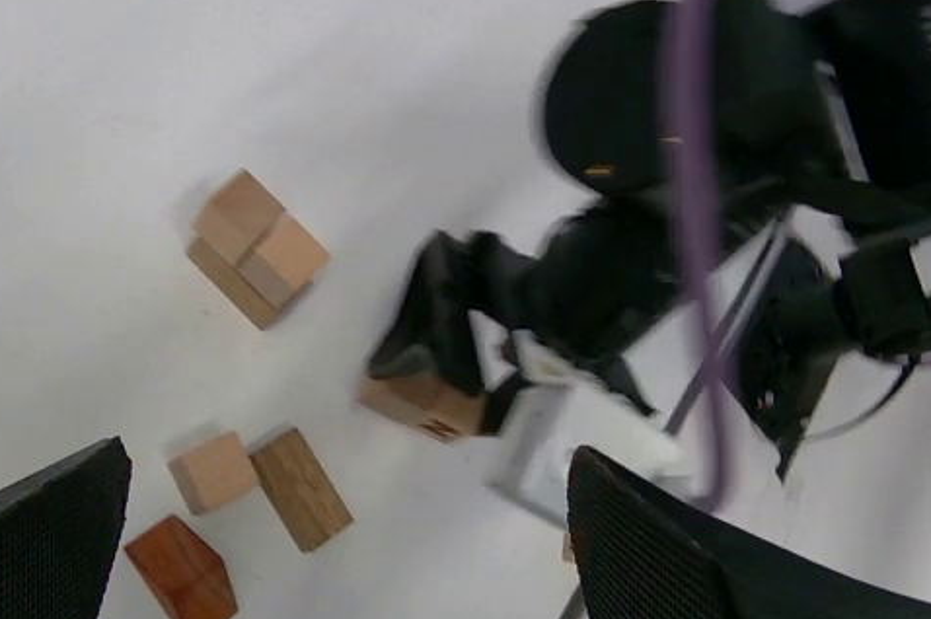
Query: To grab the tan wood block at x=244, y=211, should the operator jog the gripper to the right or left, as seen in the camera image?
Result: Left
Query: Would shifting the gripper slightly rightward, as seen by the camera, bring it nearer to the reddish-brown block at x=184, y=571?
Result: No
